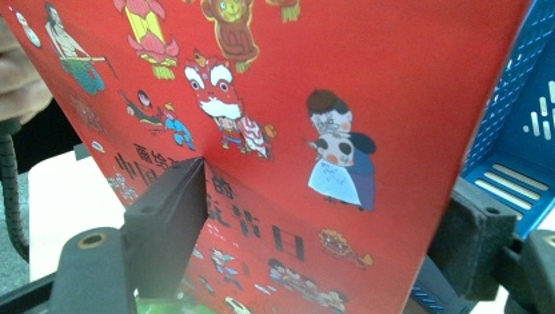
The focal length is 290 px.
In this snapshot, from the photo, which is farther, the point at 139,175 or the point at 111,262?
the point at 139,175

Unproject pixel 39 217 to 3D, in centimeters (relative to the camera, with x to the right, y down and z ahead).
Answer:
(-29.0, 7.3, 34.8)

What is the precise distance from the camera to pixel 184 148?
0.337 feet

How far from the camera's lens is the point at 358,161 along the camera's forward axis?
0.062 metres

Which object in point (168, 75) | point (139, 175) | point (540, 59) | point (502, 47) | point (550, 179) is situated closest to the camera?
point (502, 47)

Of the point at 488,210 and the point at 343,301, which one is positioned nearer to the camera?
the point at 488,210

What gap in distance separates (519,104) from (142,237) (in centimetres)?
42.8

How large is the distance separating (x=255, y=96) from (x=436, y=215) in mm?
47

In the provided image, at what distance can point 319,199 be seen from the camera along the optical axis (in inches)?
2.96

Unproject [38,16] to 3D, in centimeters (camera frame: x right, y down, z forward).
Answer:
(-9.2, -5.4, 11.0)

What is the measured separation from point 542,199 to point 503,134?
0.291 ft

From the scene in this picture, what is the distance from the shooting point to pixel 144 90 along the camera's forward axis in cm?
9.3

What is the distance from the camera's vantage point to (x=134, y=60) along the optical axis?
0.285 ft

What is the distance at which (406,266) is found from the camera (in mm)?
72

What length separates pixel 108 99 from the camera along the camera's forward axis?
0.123 metres

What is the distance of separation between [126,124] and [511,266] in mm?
146

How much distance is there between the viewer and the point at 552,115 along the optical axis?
32.6 centimetres

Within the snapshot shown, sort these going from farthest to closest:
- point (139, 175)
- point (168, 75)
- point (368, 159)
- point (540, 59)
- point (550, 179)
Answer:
point (550, 179) > point (540, 59) > point (139, 175) > point (168, 75) > point (368, 159)

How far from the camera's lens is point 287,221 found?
3.47 inches

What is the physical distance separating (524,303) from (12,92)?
0.939 feet

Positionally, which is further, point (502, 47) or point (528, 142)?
point (528, 142)

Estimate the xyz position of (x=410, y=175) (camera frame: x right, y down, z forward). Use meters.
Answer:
(0.026, 0.004, 0.056)

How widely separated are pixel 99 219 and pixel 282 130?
35.4cm
